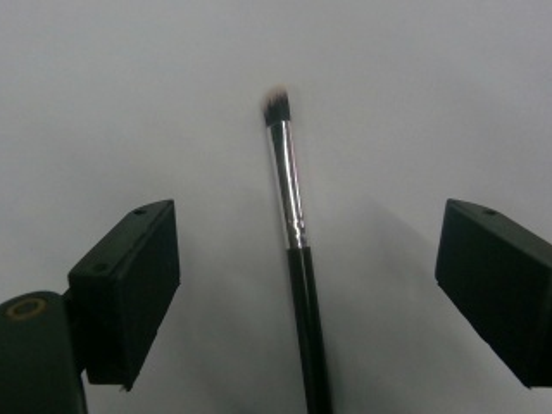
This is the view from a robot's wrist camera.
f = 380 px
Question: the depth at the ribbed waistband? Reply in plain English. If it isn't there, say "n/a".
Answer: n/a

